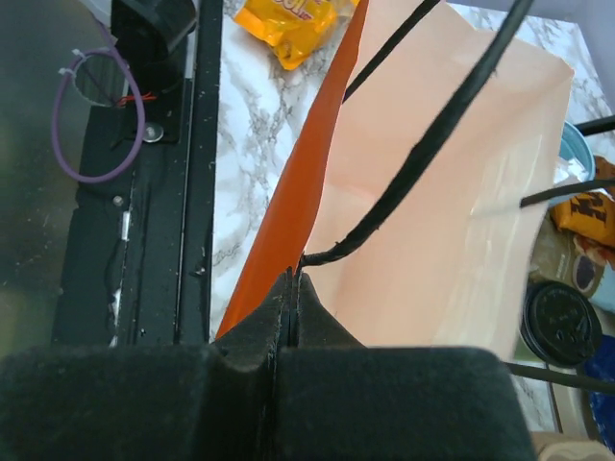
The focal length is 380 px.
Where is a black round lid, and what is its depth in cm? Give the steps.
Position in the image: (560, 326)
Endpoints: (556, 365), (567, 286)
Size in pixels = √((567 - 556)² + (365 - 286)²) = 80 px
True size ≈ 8.5 cm
Distance = focal length × true size / size in pixels = 380 × 8.5 / 80 = 40.4 cm
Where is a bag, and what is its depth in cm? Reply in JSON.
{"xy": [417, 273], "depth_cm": 32.4}
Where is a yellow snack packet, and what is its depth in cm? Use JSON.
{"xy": [295, 28], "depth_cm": 52.2}
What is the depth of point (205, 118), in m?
0.52
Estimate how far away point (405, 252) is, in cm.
33.4
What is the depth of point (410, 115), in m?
0.30
